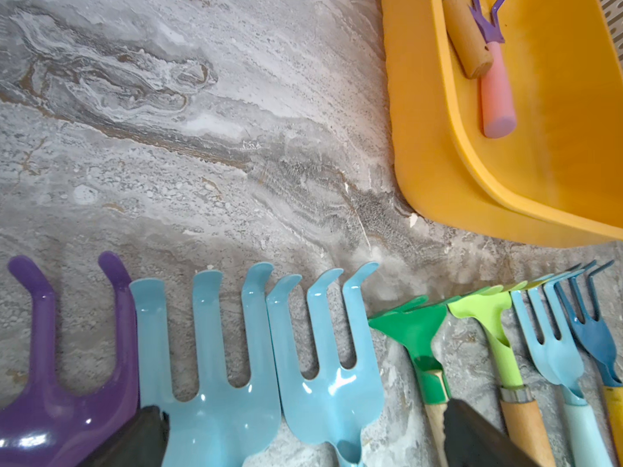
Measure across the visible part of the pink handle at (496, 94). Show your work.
True size ≈ 9.5 cm
Endpoints: (493, 41), (500, 137)
Apparent size = √((500 - 493)² + (137 - 41)²) = 96 px
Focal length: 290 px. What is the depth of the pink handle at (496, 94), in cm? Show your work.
Distance = focal length · true size / apparent size = 290 · 9.5 / 96 = 28.7 cm
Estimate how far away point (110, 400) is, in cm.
12.6
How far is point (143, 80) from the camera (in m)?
0.172
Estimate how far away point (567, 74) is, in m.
0.301
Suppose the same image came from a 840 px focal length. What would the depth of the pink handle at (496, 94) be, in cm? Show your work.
Distance = focal length · true size / apparent size = 840 · 9.5 / 96 = 83.1 cm
